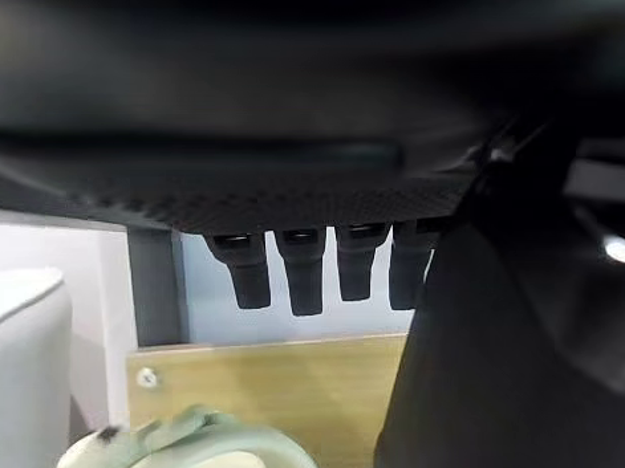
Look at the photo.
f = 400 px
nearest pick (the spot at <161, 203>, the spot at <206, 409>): the spot at <161, 203>
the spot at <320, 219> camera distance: 0.086 m
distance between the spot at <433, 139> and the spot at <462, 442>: 0.054 m
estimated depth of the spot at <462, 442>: 0.071 m
